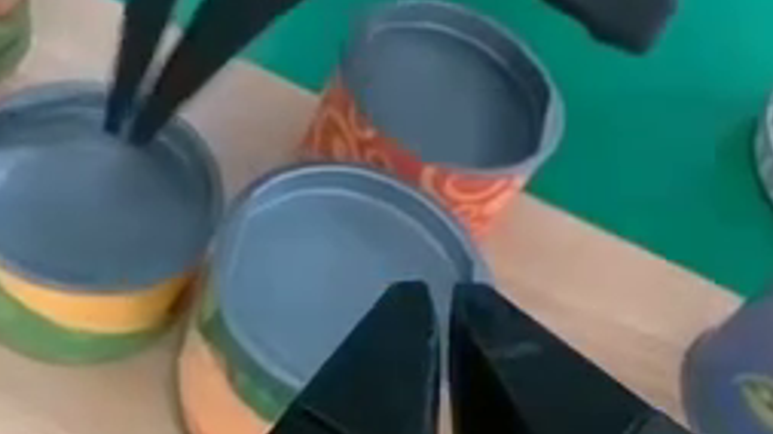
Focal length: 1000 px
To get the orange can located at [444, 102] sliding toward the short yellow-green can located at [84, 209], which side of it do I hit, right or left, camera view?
right
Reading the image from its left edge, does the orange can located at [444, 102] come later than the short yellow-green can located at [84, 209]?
yes
